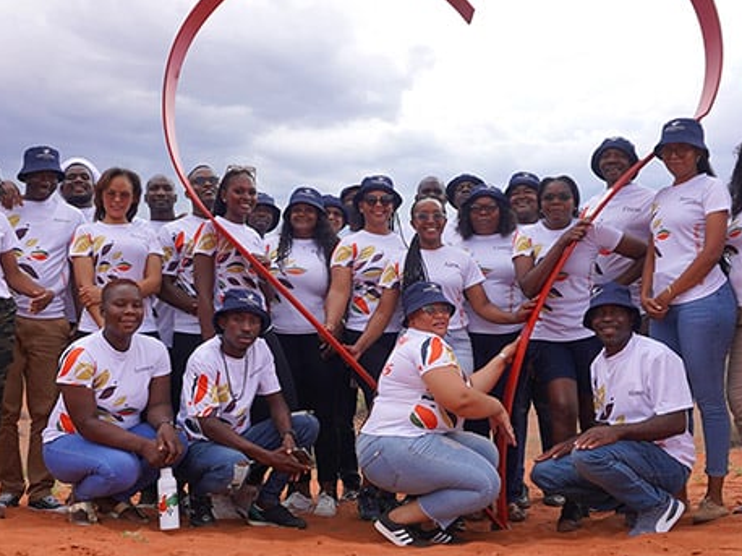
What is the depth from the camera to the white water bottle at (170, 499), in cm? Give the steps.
Edge pixels: (165, 467), (170, 531)
Real size across the view ≈ 34.8 cm
Size in the image = √((170 - 165)² + (531 - 467)²) = 64 px
Focal length ≈ 950 px
Distance = focal length × real size / size in the image = 950 × 34.8 / 64 = 516.6 cm
